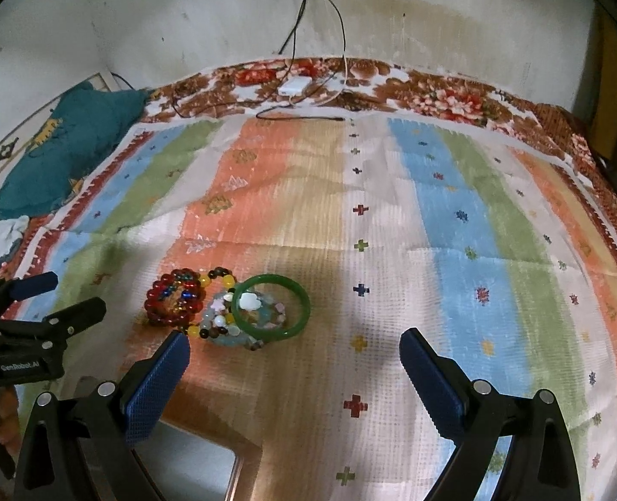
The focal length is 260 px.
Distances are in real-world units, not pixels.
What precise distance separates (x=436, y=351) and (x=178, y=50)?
1.178 m

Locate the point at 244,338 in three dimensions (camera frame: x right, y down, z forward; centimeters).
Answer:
(-5.8, 8.1, 22.8)

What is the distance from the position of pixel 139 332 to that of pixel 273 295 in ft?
0.502

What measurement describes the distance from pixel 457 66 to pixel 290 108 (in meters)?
0.658

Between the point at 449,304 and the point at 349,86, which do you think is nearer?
the point at 449,304

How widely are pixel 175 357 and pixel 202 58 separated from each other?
107.2cm

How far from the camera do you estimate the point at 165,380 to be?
78 millimetres

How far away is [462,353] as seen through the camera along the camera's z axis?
0.203 meters

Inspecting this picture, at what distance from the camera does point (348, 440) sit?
16.1 cm

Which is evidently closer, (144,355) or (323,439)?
(323,439)

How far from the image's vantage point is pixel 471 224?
0.305 m

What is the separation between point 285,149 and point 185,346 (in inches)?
16.27

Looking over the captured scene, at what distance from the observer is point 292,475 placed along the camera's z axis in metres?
0.145

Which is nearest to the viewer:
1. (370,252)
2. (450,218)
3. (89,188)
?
(370,252)

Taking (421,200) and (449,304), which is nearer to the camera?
(449,304)

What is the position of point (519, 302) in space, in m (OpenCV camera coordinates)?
(0.250, 0.058, 0.232)

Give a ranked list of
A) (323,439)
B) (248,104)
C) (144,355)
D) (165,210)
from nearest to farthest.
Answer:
(323,439)
(144,355)
(165,210)
(248,104)

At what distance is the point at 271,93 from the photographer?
0.660m

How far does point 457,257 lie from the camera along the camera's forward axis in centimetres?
27.2

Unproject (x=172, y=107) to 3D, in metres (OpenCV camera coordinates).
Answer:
(-0.424, -0.459, 0.664)

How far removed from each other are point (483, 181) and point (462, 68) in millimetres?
638

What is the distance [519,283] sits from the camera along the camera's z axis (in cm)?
24.8

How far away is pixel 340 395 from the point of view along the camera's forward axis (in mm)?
190
